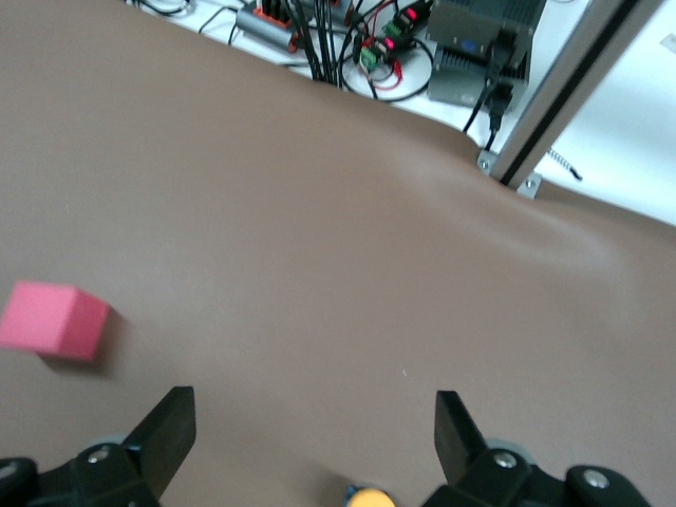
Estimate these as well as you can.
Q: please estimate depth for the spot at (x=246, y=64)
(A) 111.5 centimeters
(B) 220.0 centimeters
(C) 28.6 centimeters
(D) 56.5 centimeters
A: D
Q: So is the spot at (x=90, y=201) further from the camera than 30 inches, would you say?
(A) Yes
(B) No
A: B
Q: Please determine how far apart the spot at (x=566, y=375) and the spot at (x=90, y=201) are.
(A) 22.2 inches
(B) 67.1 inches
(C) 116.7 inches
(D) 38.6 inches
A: A
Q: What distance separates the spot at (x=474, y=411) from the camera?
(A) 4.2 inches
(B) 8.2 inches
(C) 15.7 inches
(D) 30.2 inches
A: C
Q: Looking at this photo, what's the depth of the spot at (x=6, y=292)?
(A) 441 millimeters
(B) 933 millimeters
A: A
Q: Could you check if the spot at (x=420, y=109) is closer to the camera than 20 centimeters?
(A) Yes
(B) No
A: B
